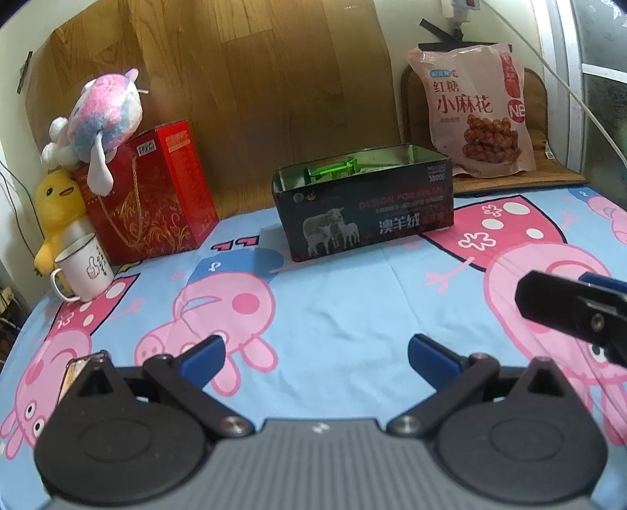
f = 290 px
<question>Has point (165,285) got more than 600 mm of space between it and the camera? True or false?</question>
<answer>false</answer>
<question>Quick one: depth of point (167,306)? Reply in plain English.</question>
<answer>I'd say 310 mm.</answer>
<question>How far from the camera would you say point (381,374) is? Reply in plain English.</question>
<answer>Looks like 193 mm.</answer>
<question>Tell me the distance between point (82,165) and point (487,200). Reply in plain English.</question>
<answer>Looks like 651 mm.</answer>
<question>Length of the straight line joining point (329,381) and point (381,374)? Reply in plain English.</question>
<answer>~37 mm</answer>
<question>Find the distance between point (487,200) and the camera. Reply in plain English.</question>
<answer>The camera is 369 mm from point (487,200).</answer>
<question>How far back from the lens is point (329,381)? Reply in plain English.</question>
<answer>Estimated at 197 mm.</answer>
